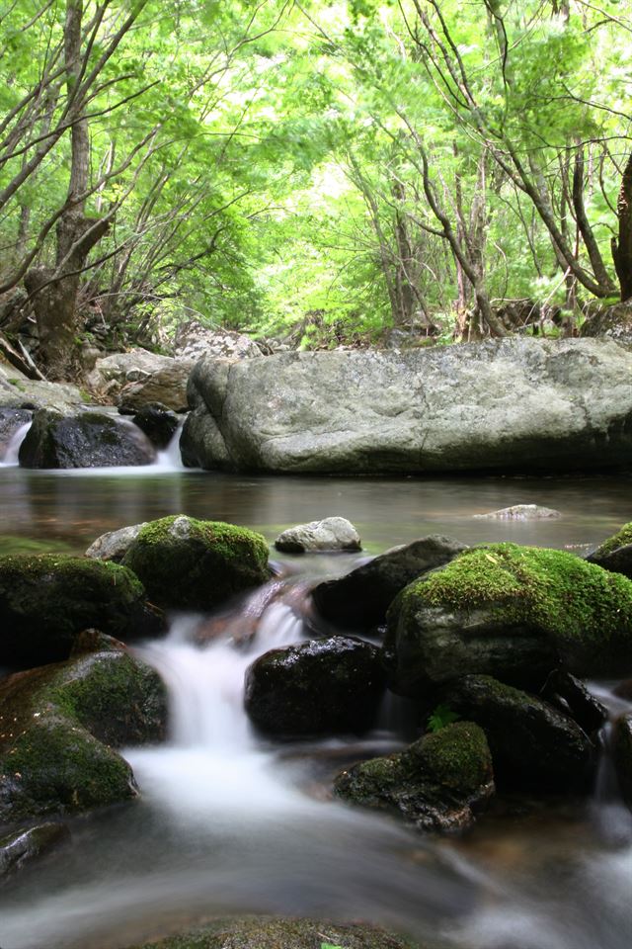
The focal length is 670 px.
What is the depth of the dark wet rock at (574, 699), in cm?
283.0
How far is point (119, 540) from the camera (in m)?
4.176
